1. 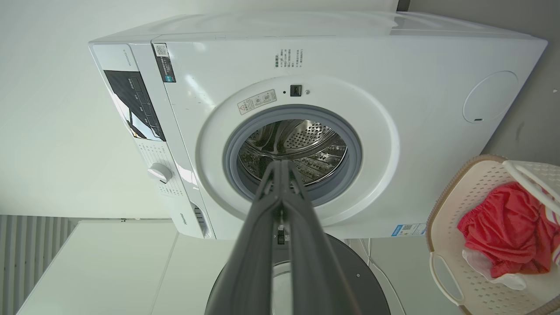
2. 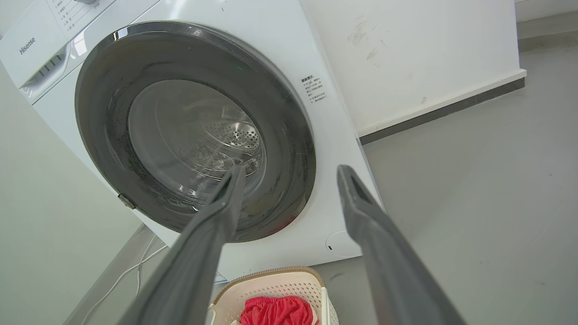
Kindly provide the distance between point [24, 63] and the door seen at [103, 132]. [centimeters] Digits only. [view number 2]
21.0
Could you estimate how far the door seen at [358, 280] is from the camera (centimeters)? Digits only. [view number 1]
57.2
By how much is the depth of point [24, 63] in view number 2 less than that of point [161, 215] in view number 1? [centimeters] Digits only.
114.3
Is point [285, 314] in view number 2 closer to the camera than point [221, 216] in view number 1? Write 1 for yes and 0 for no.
1
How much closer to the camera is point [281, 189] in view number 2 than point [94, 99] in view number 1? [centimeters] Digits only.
54.0
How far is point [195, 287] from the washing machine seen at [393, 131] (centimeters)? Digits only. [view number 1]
132.1
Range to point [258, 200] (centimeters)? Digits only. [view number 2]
52.7
